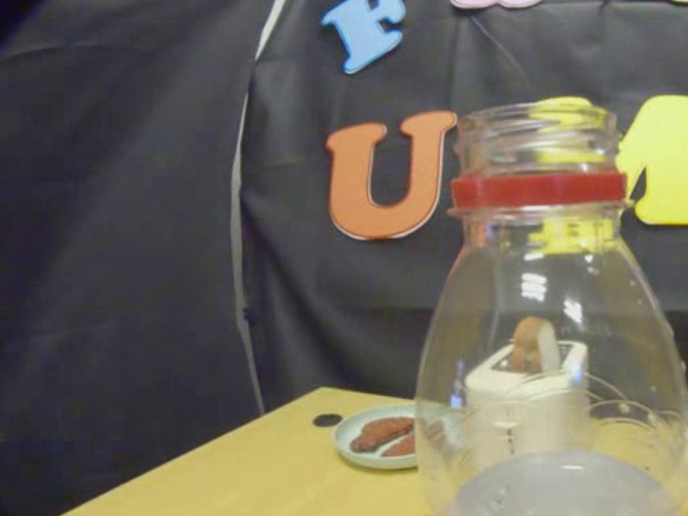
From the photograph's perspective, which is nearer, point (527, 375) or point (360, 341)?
point (527, 375)

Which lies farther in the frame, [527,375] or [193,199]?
[193,199]

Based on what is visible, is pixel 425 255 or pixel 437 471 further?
pixel 425 255

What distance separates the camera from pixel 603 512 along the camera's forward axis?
60 millimetres

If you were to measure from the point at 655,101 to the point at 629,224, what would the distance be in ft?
0.969

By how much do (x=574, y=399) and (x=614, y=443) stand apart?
0.013 m

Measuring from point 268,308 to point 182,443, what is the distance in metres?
0.452

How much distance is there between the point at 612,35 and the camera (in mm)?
740

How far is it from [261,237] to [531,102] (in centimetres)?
74.8

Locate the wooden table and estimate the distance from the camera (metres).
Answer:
(218,513), 0.496 metres

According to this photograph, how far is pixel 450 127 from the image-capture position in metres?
0.923

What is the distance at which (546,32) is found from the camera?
83.1 centimetres

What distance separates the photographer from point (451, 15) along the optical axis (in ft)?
3.227

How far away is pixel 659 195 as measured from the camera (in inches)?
24.84

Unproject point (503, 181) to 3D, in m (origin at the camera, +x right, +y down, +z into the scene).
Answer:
(0.028, -0.017, 0.079)

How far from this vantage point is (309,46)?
126.4cm

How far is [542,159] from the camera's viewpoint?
0.076 meters

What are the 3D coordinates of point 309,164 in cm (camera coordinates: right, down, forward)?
(-10.5, -26.7, 115.1)

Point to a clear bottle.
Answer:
(553, 402)
